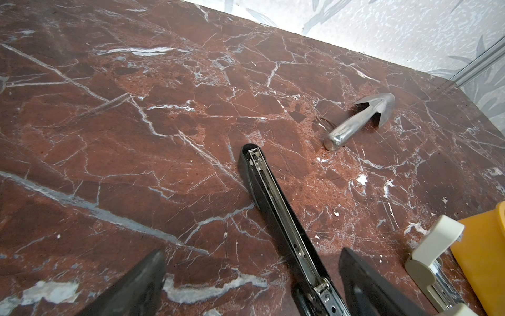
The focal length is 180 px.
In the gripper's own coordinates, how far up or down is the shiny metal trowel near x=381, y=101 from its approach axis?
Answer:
up 1.0in
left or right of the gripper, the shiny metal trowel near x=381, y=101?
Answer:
right
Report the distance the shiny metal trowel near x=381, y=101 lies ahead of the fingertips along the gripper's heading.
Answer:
10.9in
